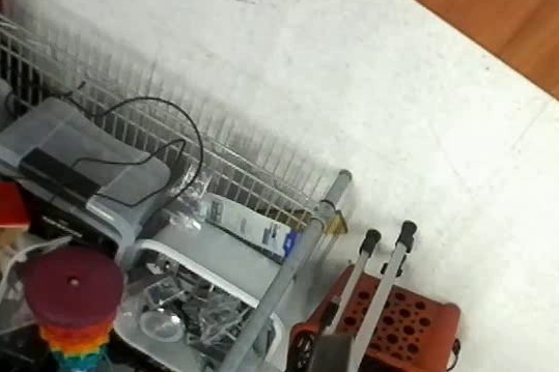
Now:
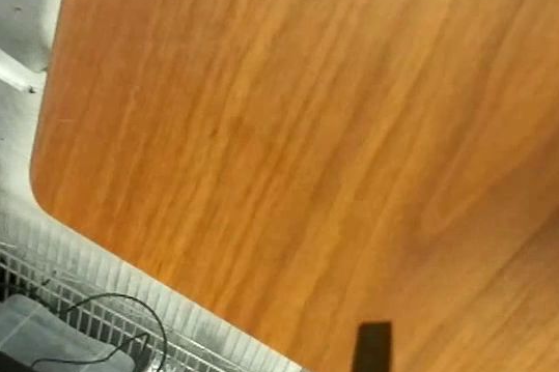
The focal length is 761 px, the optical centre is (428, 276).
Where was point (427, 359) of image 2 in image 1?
out of view
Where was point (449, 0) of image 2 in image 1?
out of view
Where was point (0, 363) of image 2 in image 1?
[42, 161]
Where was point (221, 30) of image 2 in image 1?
out of view
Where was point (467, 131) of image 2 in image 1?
out of view
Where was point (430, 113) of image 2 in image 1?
out of view
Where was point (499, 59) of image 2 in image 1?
out of view
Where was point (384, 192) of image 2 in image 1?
out of view
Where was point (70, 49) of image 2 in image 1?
out of view
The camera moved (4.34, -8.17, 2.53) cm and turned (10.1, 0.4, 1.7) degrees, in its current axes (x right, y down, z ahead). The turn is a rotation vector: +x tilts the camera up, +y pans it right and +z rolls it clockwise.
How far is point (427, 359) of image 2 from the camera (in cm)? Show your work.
Same point in image 1: out of view, so can't triangulate
Depth: about 25.5 cm
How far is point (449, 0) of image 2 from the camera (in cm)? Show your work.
Same point in image 1: out of view, so can't triangulate
Depth: about 18.5 cm
